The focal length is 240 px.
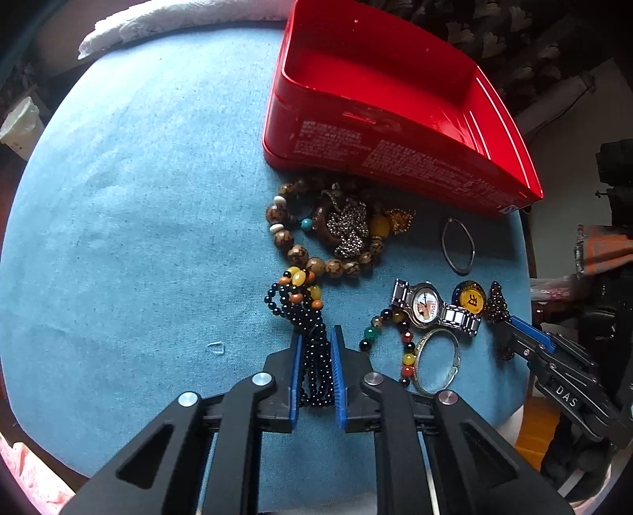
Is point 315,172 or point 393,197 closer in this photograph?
point 315,172

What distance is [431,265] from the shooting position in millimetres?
165

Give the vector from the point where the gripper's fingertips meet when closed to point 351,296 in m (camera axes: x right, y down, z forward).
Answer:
(0.021, -0.019, 0.012)

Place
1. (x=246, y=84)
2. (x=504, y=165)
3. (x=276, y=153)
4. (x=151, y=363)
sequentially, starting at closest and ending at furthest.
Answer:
(x=151, y=363) → (x=276, y=153) → (x=246, y=84) → (x=504, y=165)

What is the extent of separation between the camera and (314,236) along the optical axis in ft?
0.472

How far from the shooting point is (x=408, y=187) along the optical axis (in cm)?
15.9

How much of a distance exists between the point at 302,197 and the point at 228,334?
9.1 cm

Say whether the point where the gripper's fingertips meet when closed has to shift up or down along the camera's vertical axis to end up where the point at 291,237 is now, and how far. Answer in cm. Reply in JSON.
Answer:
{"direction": "up", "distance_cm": 5.2}

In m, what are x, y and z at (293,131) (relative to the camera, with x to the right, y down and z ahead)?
(-0.012, -0.071, 0.109)

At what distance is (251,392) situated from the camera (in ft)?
0.234

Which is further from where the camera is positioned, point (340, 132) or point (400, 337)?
point (400, 337)

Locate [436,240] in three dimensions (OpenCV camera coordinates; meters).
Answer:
(0.093, -0.023, 0.171)

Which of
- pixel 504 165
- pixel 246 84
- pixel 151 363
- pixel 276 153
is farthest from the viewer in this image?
pixel 504 165

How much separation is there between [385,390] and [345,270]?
0.077m

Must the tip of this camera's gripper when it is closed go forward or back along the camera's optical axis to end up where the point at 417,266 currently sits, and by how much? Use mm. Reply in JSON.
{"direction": "forward", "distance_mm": 30}

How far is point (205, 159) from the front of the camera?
0.132 meters

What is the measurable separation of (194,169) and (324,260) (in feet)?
0.329

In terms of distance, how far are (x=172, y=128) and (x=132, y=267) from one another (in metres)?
0.101

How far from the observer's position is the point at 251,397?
6.9 centimetres

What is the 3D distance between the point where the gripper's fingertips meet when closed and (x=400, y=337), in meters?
0.059

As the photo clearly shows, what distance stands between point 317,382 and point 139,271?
0.115 metres

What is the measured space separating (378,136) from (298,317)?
0.332 ft

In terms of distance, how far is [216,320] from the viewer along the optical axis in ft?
0.392

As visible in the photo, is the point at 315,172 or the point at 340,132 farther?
the point at 315,172

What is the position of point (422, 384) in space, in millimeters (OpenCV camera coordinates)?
(75, 81, 146)

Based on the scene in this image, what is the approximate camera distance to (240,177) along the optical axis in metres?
0.137

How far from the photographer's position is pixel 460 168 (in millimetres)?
128
